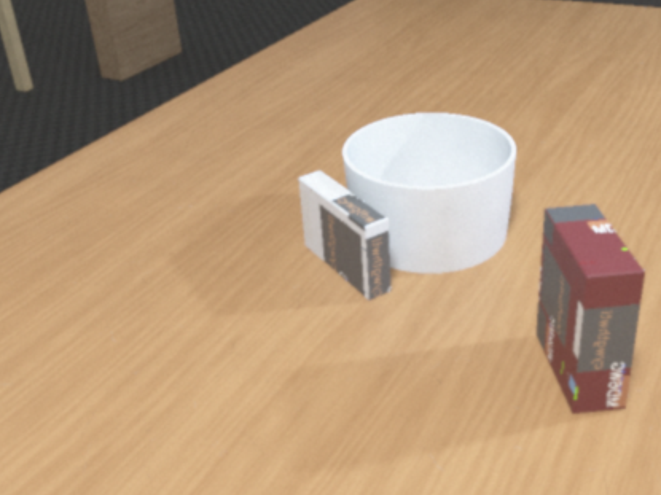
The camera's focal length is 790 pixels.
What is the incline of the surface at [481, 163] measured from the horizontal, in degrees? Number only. 87
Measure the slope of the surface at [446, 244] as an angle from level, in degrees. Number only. 86
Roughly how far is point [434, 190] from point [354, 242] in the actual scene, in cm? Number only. 6.1
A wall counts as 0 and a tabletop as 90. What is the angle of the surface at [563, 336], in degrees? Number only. 0
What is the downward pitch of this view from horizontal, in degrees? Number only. 33
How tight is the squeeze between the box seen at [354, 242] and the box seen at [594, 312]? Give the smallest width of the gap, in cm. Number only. 9.8
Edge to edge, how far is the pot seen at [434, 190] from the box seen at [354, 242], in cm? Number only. 0.8
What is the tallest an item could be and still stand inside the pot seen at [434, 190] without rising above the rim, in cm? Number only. 6.3
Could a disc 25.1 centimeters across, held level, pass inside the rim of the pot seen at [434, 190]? no
